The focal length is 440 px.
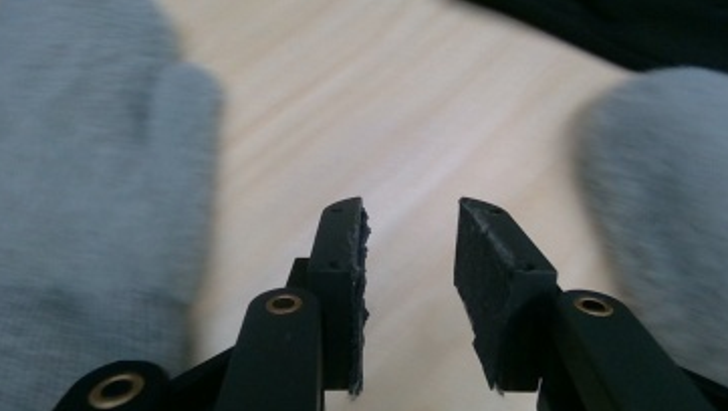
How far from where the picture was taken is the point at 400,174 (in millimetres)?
185

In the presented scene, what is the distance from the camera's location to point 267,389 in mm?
54

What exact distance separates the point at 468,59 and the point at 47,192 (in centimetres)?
19.9

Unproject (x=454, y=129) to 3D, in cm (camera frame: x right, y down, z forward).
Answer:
(4.0, -3.4, 19.4)

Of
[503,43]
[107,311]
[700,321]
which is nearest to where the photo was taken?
[700,321]

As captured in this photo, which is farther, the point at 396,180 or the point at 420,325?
the point at 396,180

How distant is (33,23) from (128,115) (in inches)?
3.07

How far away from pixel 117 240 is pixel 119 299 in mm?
26

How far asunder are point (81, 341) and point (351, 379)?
0.124m

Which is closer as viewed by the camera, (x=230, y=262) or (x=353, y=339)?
(x=353, y=339)

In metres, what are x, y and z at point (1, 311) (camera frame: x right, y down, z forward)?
(-0.130, 0.038, 0.159)

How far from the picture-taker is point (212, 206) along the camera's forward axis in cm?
18.3

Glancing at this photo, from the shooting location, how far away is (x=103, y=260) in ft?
0.570

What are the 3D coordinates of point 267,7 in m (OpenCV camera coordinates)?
(-0.052, -0.106, 0.235)

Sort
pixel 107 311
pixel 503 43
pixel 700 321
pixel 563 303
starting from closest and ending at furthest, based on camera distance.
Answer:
pixel 563 303
pixel 700 321
pixel 107 311
pixel 503 43

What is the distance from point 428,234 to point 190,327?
3.78 inches

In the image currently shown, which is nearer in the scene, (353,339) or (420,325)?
(353,339)

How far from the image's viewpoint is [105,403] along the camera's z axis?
0.055 metres

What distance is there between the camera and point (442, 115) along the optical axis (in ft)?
0.651

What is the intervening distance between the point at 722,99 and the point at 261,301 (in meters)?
0.178

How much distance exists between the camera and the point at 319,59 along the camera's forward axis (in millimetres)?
217

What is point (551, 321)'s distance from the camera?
0.073 metres

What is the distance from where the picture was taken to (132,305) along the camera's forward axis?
0.539ft
